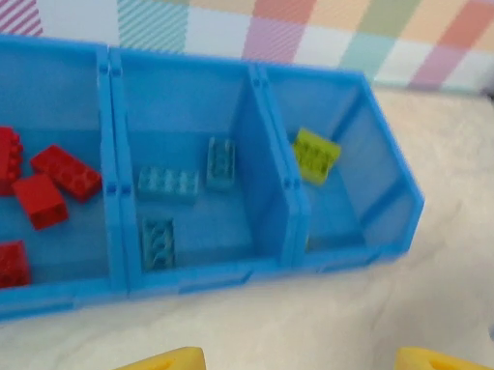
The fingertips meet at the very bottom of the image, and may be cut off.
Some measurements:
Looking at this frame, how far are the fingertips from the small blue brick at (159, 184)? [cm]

37 cm

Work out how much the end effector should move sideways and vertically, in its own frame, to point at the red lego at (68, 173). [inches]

left by 9 in, down by 2 in

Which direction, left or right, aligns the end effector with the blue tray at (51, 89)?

left

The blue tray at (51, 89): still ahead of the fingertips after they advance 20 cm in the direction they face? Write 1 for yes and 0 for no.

1

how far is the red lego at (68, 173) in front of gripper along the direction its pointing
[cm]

30 cm

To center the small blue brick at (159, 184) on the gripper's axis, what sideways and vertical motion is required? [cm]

left by 15 cm, down by 7 cm

